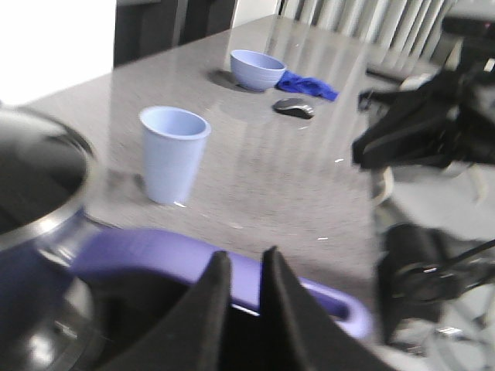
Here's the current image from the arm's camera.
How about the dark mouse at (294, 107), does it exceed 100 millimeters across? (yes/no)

No

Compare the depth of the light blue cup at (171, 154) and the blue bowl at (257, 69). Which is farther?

The blue bowl

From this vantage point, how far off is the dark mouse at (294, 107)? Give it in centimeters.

About 90.3 centimeters

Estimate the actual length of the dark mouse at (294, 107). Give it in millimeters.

About 91 millimeters

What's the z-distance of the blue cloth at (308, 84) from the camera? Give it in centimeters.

About 111.9 centimeters

